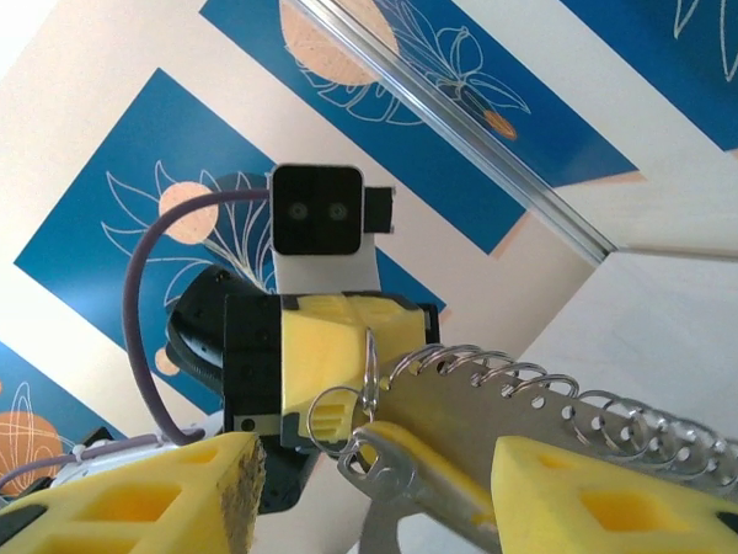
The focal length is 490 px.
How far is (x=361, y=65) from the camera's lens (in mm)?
790

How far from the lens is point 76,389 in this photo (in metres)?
0.841

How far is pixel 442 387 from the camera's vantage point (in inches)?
5.26

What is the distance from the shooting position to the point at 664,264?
1.971 feet

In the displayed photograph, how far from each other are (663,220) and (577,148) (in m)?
0.136

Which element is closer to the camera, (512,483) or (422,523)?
(512,483)

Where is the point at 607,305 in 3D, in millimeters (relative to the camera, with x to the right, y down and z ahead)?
(322, 39, 649)

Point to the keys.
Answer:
[557,421]

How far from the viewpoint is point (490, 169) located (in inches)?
31.34

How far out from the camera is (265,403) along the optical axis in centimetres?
21.1

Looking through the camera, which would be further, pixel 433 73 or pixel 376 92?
pixel 376 92

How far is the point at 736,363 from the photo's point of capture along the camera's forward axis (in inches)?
15.96

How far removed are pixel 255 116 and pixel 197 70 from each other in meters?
0.119

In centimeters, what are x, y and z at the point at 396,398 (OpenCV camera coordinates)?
(0.8, 3.5, 13.9)

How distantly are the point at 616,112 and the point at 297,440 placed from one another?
1.456 ft

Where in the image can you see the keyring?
[370,353]

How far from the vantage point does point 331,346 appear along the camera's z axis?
14.8cm

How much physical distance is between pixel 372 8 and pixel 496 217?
372 millimetres
